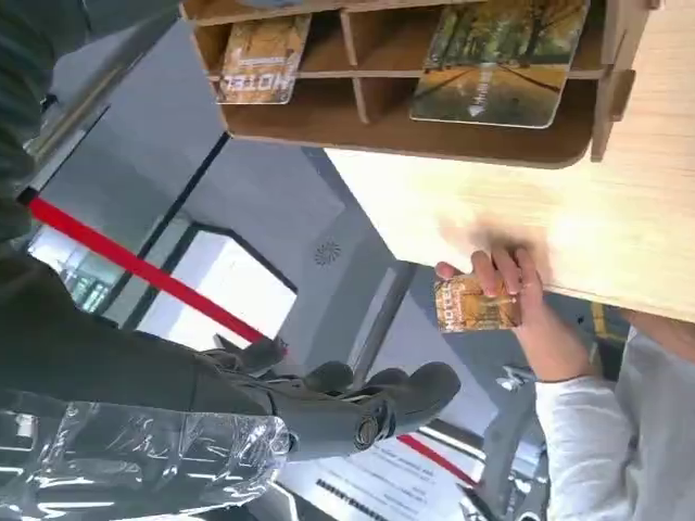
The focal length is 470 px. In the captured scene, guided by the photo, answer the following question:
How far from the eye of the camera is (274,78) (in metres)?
0.233

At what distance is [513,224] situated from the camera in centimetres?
48.7

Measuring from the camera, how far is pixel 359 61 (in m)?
0.209

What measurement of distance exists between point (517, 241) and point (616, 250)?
0.099 m

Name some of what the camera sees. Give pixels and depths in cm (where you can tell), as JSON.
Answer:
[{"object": "yellow hotel card", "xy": [474, 303], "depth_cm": 56.7}, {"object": "wooden card holder", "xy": [401, 109]}]

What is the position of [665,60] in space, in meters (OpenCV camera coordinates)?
(0.182, -0.115, 0.268)

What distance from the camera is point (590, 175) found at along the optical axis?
37.5cm

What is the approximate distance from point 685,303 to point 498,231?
0.197 meters

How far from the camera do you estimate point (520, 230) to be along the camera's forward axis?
493 mm

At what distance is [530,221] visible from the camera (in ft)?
1.545

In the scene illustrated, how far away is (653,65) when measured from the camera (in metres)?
0.275

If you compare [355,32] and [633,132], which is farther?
[633,132]

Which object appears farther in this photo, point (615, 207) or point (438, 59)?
point (615, 207)

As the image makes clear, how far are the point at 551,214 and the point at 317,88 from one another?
0.283 meters

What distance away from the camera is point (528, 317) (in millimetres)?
584

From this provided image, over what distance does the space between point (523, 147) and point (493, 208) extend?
0.995 ft

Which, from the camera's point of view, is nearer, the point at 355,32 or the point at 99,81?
the point at 355,32

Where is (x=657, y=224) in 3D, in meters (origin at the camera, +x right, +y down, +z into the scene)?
(0.258, -0.030, 0.389)
